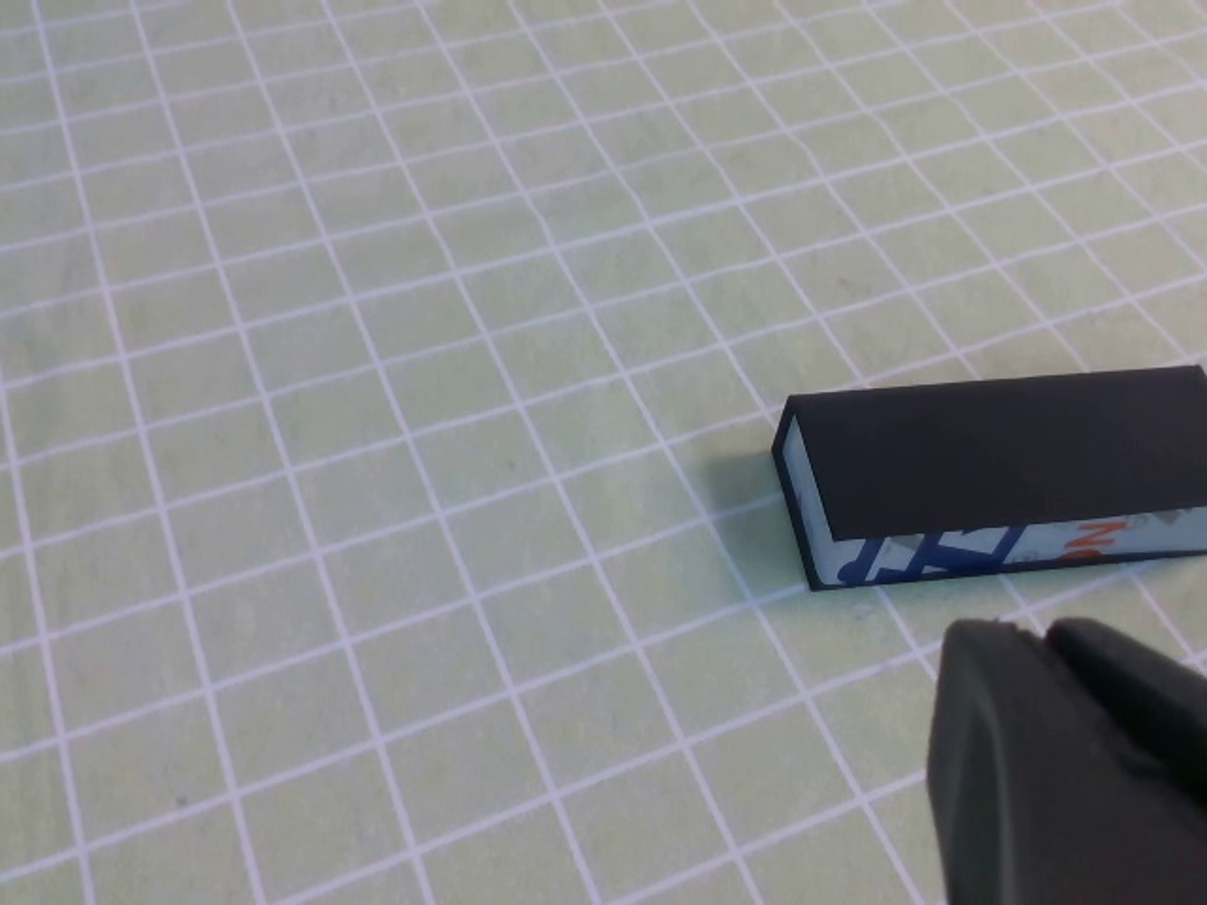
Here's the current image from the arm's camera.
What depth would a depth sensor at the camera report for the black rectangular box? 413 millimetres.
